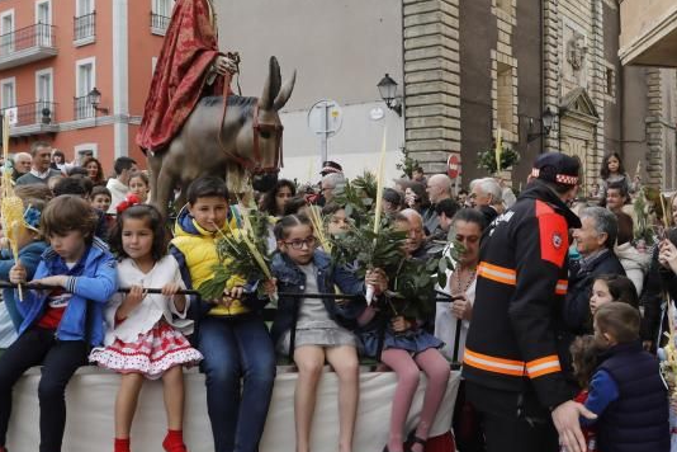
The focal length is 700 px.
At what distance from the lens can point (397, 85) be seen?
19572 mm

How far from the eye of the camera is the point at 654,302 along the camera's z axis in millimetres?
5027

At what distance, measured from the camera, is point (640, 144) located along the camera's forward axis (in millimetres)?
38009

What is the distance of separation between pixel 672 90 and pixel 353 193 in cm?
4006

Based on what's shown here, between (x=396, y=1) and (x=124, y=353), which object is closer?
(x=124, y=353)

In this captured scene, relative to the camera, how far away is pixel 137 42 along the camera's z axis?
29.8 meters

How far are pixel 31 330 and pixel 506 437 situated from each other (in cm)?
236

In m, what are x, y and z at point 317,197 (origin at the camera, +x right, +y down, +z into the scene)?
(-0.20, -0.28, 6.81)

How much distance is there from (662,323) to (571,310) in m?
1.05

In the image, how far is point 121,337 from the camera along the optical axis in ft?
11.6

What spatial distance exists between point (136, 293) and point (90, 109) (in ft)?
94.9

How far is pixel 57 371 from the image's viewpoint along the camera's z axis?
3.33m

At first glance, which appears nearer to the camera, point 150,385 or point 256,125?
point 150,385

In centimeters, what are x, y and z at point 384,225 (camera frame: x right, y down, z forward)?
(26, 0, 390)

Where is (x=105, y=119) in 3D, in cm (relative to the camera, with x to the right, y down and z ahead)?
(-976, -446, 2966)

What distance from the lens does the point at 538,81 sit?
26.1 metres

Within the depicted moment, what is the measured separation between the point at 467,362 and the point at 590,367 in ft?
2.54

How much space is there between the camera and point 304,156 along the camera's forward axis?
21.4 m

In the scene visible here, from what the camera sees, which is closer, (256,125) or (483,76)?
(256,125)

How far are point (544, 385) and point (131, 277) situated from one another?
215 centimetres

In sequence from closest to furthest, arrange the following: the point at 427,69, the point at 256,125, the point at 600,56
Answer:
the point at 256,125 < the point at 427,69 < the point at 600,56

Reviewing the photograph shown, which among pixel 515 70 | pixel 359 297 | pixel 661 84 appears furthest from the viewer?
pixel 661 84

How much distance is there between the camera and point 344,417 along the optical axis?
3651 millimetres
